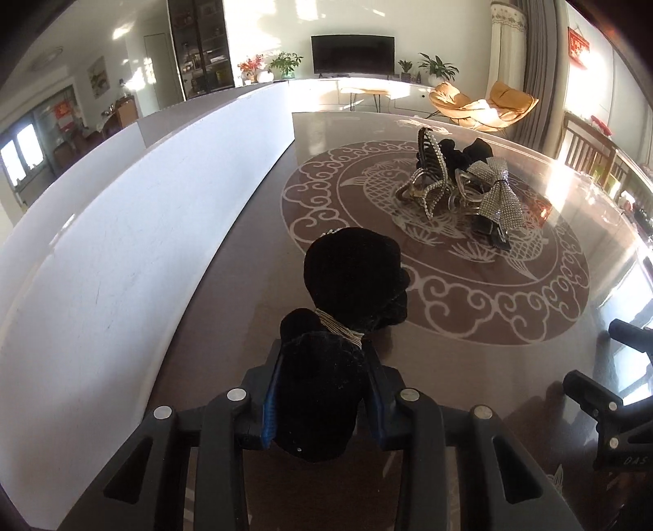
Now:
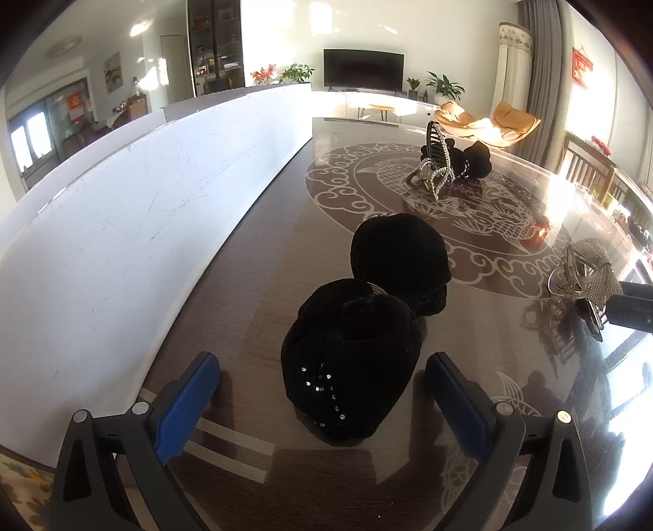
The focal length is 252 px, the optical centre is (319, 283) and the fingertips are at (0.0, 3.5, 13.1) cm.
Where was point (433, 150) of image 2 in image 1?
[427, 158]
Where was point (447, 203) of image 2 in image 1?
[443, 220]
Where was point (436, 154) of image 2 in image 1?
[431, 163]
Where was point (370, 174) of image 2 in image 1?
[355, 187]
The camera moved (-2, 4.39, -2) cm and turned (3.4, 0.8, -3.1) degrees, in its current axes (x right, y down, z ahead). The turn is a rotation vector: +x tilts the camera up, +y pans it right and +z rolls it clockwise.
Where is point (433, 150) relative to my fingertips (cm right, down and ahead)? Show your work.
In image 1: (427, 158)
Lens distortion: too large to triangulate
Depth ≈ 20.6 cm
Right of the camera ≈ 11.3 cm
Down from the camera ≈ -13.2 cm
From the fingertips = (right, down, depth) − fingertips = (11.3, -13.2, 20.6) − (0.0, 3.5, 13.1) = (11.3, -16.7, 7.5) cm
Would closing now pinch that exact spot? no
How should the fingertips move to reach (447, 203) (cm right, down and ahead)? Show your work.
In image 1: (443, 220)
Lens distortion: too large to triangulate
Depth ≈ 22.5 cm
Right of the camera ≈ 13.0 cm
Down from the camera ≈ -8.2 cm
From the fingertips = (right, down, depth) − fingertips = (13.0, -8.2, 22.5) − (0.0, 3.5, 13.1) = (13.0, -11.7, 9.4) cm
Would closing now pinch that exact spot? no
